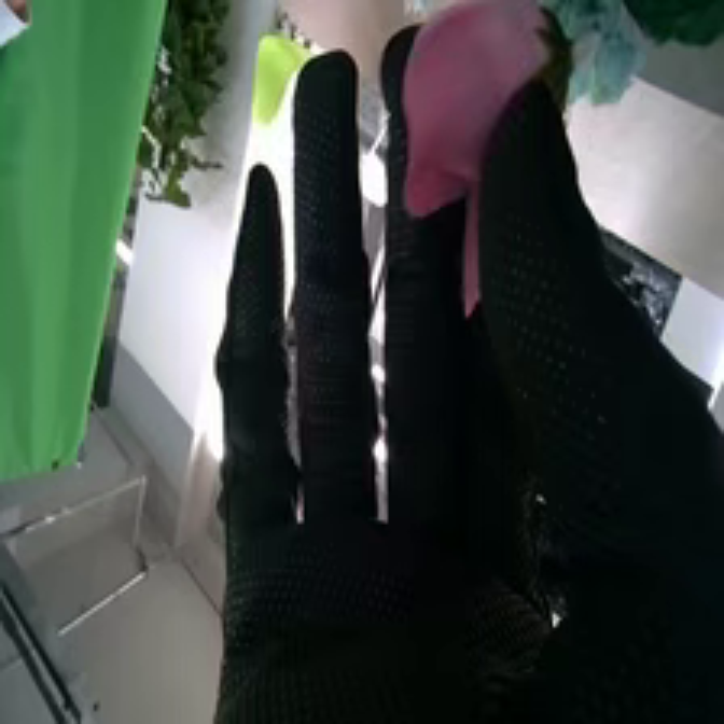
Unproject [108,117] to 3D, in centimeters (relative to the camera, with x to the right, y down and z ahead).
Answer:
(-70.7, -37.3, 99.2)

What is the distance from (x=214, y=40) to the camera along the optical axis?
1.80 m

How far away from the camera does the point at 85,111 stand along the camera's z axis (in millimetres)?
973

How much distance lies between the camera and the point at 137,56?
3.188 ft

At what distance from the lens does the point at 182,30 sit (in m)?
1.68

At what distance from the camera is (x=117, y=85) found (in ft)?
3.20

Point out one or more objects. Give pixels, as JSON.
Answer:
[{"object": "pink flower", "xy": [460, 105]}]

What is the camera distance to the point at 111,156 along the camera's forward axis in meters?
1.03

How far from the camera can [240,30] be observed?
1781 mm

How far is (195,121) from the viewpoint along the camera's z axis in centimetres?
181.7
